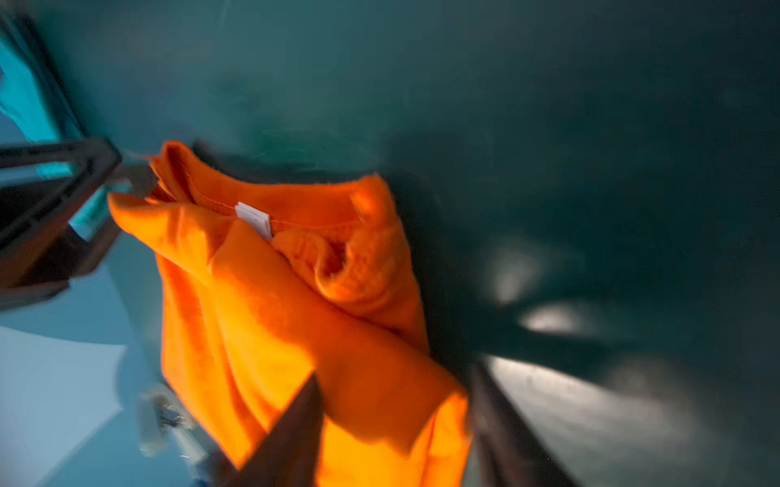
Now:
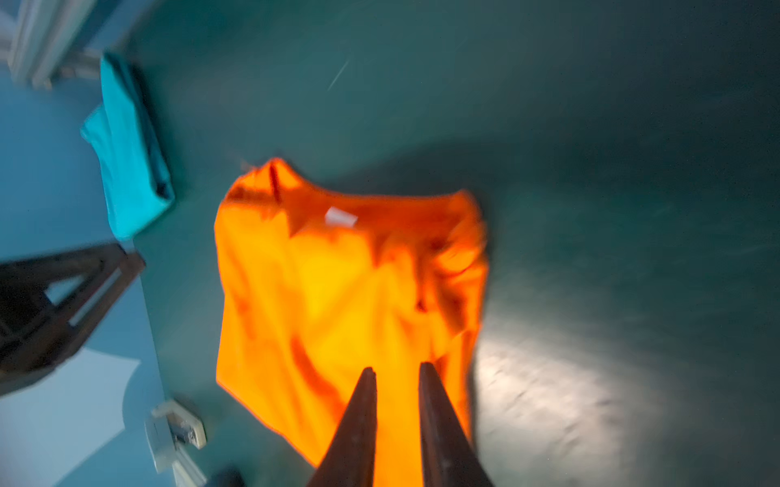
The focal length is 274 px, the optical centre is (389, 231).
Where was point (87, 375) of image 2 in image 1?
[69, 364]
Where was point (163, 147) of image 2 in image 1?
[80, 121]
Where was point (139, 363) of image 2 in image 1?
[125, 348]
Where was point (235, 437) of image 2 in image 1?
hidden
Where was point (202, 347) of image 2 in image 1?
hidden
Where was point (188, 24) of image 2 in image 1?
out of view
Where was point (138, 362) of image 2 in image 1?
[123, 347]
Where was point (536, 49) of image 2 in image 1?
out of view
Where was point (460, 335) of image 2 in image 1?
moved
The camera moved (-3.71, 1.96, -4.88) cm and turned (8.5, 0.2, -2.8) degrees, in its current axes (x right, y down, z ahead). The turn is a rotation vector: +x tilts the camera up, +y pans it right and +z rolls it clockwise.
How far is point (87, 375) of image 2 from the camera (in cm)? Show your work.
In image 1: (69, 364)
Lens distortion: small, but non-square pixels can throw off triangulation
Depth ≈ 50.9 cm
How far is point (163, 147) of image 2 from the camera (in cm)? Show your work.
In image 1: (80, 121)
Lens distortion: small
Without the rotation = (80, 121) rotated by (-8.5, -0.2, 2.8) degrees = (98, 152)
Parallax in x = 98 - 163 = -65 px
Pixels from centre = 98 - 389 = -291 px
Depth = (focal length * move right - pixels from centre * move ahead) / parallax = (274 * (-3.71) - (-291) * (-4.88)) / (-65) = (-1016.54 - 1420.08) / (-65) = -2436.62 / (-65) = 37.5 cm
